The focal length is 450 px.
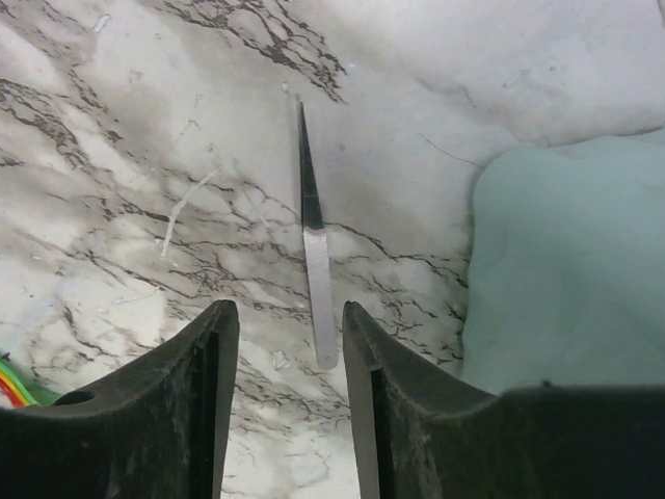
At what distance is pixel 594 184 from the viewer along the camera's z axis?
126mm

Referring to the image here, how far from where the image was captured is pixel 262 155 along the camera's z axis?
161mm

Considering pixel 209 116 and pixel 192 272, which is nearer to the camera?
pixel 209 116

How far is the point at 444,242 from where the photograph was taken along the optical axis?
0.632 ft

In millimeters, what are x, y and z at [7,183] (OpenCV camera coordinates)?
(-112, -23, 147)

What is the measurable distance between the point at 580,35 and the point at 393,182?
0.269 ft

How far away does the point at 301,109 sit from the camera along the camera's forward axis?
0.156m

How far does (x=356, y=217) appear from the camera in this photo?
179 mm

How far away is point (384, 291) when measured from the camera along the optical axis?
198 mm

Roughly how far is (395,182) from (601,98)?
3.29 inches

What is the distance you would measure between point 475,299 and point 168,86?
14.3cm

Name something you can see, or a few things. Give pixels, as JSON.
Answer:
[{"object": "teal tub", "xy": [589, 261]}]

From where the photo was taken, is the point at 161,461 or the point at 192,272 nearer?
the point at 161,461

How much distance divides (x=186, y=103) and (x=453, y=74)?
93 mm

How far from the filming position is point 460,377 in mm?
222

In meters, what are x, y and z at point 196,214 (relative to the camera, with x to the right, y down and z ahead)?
(-0.051, -0.013, 0.166)

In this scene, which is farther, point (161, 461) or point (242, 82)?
point (242, 82)

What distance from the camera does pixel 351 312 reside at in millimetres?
127
